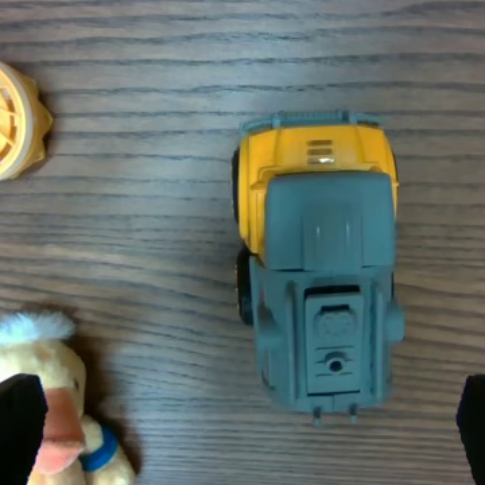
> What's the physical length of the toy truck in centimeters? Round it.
approx. 11 centimetres
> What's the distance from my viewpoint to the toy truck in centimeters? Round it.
approx. 15 centimetres
